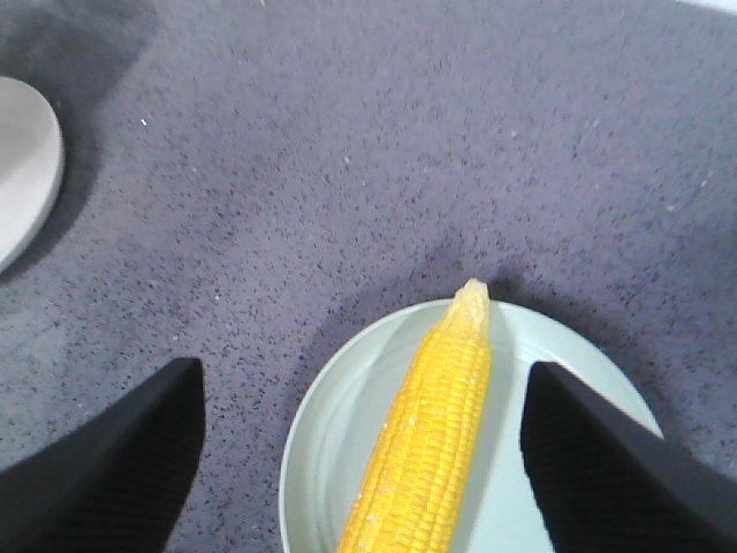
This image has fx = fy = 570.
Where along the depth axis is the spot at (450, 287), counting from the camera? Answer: 340 mm
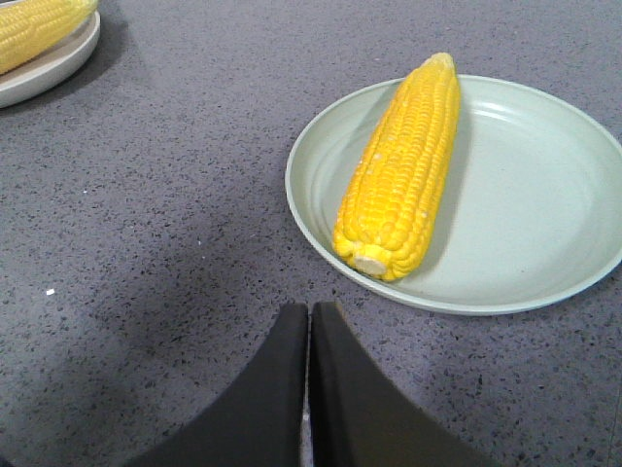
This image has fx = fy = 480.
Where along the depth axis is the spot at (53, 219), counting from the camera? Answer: 311 mm
